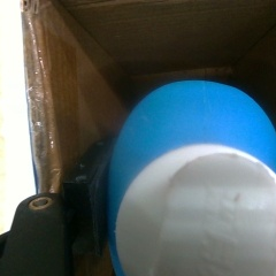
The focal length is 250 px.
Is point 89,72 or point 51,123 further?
point 89,72

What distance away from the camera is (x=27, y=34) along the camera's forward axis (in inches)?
2.82

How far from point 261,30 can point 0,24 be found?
0.819ft

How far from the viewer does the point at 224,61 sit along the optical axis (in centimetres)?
18.9

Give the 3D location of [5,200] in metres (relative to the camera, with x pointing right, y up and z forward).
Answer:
(-0.134, -0.064, 0.264)

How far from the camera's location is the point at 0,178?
0.864 feet

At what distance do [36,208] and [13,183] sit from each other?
219 millimetres

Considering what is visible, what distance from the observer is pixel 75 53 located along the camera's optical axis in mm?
98

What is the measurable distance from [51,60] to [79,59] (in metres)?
0.026

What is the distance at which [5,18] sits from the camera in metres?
0.254

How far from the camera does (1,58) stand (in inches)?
10.12

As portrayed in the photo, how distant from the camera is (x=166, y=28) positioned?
0.318 ft

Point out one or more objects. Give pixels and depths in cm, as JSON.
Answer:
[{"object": "open cardboard box", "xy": [90, 86], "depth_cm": 9.6}, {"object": "white cap", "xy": [199, 190], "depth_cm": 5.6}]

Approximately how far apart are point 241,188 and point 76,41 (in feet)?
0.267

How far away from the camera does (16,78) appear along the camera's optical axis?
25.4 centimetres

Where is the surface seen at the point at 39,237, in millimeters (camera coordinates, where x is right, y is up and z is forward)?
(-22, -23, 58)

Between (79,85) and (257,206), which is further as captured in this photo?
(79,85)

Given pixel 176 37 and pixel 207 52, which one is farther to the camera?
pixel 207 52
